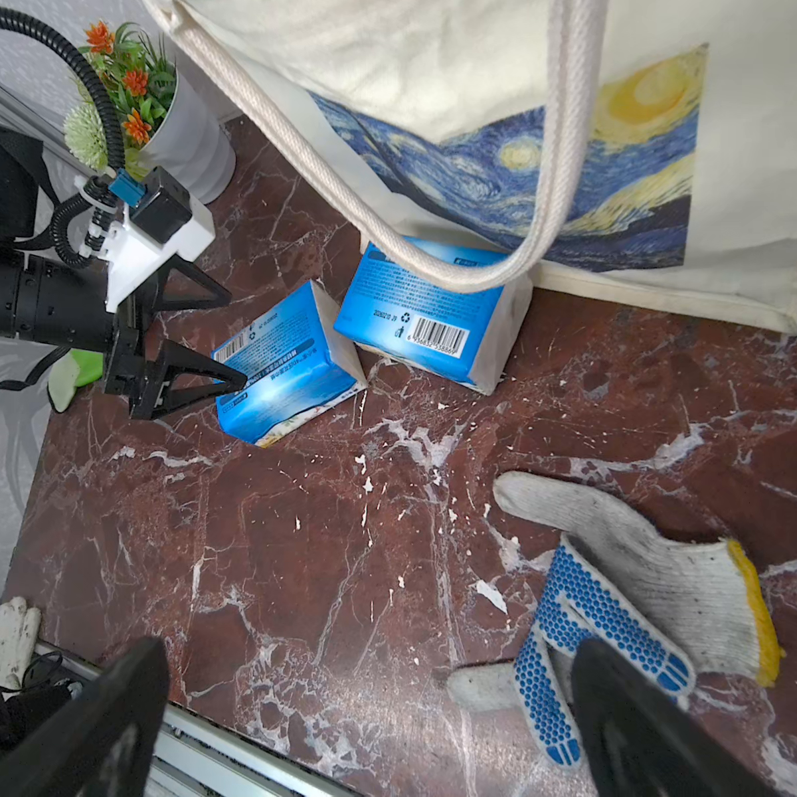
| the canvas bag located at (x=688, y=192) from fingertips, gripper axes | right: 5.9 inches / up: 3.0 inches / forward: 6.6 inches |
| Euclidean distance to the barcoded tissue pack located at (x=298, y=360) from fingertips | 12.4 inches |
